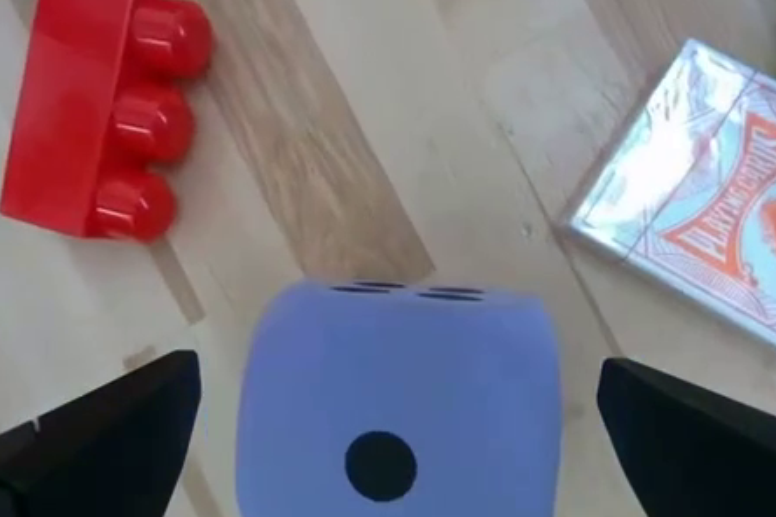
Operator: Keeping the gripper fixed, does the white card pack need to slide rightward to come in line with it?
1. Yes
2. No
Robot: 2
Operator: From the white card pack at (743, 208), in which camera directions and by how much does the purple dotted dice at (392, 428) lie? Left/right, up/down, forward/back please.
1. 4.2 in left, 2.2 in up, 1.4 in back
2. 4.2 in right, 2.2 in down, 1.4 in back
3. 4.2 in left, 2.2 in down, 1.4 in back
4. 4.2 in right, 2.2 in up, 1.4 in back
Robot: 3
